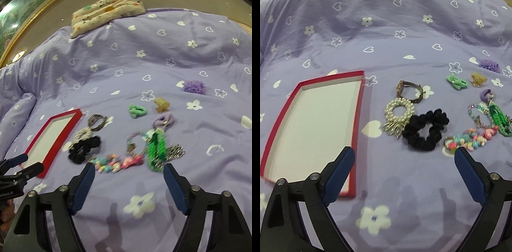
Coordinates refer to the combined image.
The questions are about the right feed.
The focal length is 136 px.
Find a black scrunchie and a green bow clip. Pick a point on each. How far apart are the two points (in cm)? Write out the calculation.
Black scrunchie: pixel (410, 136), depth ≈ 20.4 cm
Green bow clip: pixel (456, 82), depth ≈ 30.7 cm
Gap across the image ≈ 15.7 cm
Depth gap = 30.7 − 20.4 = 10.3 cm
Total distance = √(gap across the image² + depth gap²) = √(15.7² + 10.3²) = 18.8 cm
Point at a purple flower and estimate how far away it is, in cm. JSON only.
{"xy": [490, 65], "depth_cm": 36.7}
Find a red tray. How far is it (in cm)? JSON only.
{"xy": [358, 116], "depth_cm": 24.1}
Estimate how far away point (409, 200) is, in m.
0.142
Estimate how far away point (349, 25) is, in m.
0.411
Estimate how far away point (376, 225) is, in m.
0.111
